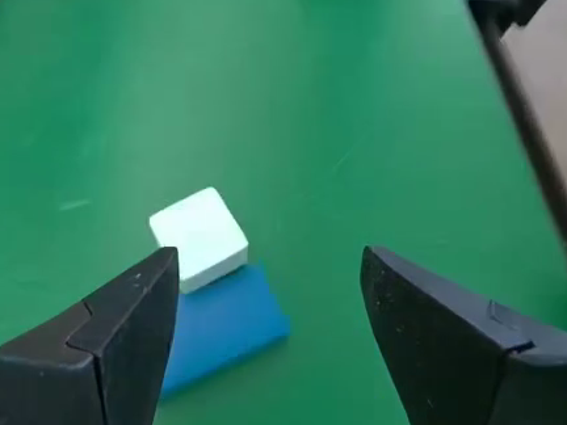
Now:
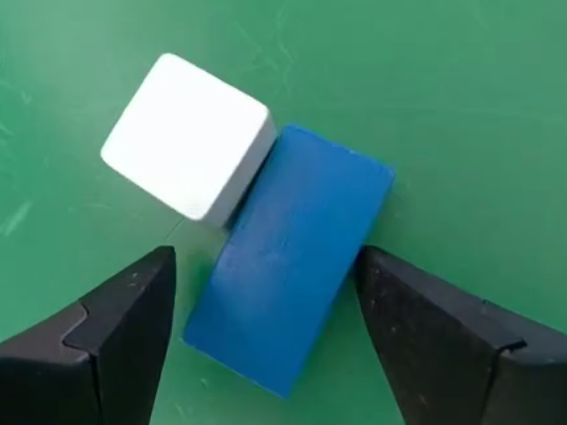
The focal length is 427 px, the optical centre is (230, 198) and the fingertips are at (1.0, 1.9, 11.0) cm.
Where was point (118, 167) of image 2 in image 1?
[154, 230]
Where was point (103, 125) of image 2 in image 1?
[156, 205]
